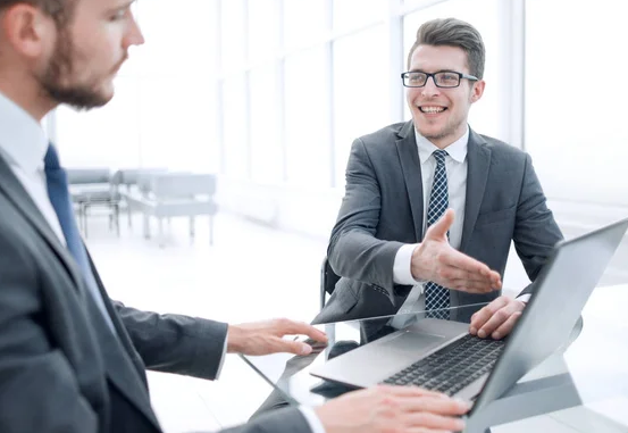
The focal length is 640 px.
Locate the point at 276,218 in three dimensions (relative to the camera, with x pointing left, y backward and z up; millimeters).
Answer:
(516, -8800, -31)

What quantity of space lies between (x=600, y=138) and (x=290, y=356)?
9.41 ft

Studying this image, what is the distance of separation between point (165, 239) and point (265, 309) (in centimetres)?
395

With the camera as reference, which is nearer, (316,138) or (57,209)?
(57,209)

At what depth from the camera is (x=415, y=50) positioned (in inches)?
75.5

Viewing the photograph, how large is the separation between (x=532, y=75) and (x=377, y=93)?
249 centimetres

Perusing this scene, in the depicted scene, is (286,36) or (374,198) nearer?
(374,198)

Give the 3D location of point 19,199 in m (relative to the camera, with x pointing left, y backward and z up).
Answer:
(0.31, -0.67, 0.02)

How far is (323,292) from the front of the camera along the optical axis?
1.96 meters

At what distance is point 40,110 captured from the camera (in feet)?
2.58

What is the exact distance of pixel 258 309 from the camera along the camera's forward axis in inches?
172

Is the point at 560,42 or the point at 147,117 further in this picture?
the point at 147,117

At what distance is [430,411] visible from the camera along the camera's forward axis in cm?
76

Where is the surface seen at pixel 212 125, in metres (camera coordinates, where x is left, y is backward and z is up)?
(1.92, -12.16, 1.73)

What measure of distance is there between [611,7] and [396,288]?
8.63ft

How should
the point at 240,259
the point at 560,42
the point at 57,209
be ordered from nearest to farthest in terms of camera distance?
the point at 57,209
the point at 560,42
the point at 240,259

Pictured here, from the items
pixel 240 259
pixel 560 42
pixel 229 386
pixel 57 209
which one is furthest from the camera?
pixel 240 259

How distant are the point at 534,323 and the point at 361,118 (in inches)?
233

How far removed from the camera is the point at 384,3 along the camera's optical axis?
5802 mm

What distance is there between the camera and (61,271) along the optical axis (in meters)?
0.67

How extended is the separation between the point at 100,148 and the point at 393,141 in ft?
36.1

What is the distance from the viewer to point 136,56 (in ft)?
38.5

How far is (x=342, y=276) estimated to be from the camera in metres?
1.74
